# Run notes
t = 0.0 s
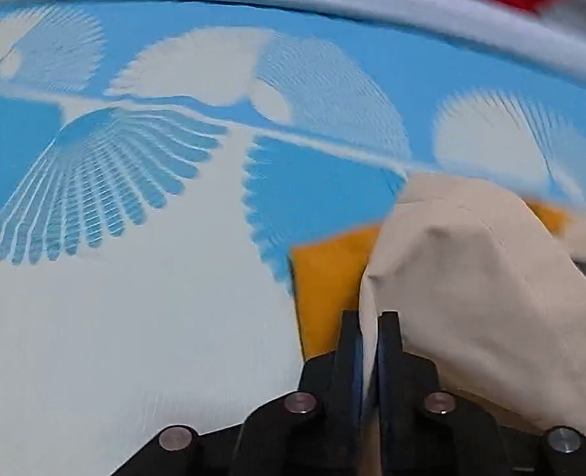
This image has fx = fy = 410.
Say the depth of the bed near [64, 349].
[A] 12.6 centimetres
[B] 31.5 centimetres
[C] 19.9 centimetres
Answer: [C] 19.9 centimetres
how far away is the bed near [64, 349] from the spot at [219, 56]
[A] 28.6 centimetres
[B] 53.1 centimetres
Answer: [A] 28.6 centimetres
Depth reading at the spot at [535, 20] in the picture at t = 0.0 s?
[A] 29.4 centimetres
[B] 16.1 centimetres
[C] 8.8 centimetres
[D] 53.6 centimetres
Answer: [D] 53.6 centimetres
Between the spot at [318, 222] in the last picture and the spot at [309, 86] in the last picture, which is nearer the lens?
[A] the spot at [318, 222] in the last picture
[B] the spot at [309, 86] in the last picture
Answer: [A] the spot at [318, 222] in the last picture
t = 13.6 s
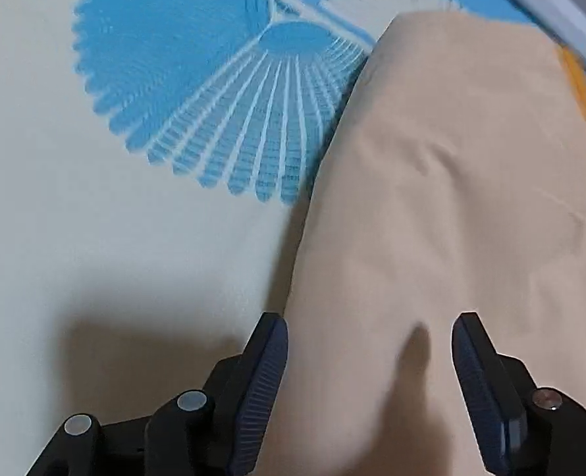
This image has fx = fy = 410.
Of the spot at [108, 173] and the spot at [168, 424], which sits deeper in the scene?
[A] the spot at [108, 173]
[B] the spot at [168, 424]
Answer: [A] the spot at [108, 173]
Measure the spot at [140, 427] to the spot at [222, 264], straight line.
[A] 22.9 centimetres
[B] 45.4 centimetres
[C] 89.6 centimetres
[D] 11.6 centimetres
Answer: [D] 11.6 centimetres
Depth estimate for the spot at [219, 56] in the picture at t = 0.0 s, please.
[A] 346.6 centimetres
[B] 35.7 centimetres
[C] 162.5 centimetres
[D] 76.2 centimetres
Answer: [B] 35.7 centimetres
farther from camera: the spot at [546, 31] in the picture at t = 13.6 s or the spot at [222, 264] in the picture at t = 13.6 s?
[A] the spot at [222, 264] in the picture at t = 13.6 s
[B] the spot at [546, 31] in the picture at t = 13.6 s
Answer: [B] the spot at [546, 31] in the picture at t = 13.6 s
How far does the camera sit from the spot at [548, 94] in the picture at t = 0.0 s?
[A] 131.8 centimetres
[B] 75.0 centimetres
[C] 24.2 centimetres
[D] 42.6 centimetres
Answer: [D] 42.6 centimetres
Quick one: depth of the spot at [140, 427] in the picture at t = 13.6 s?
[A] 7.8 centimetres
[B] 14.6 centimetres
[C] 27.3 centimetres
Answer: [A] 7.8 centimetres
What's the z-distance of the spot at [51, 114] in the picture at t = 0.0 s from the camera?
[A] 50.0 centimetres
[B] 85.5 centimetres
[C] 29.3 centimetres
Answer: [C] 29.3 centimetres
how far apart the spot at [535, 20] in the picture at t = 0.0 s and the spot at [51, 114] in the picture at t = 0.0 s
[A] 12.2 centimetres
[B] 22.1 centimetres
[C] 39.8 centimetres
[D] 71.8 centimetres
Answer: [D] 71.8 centimetres
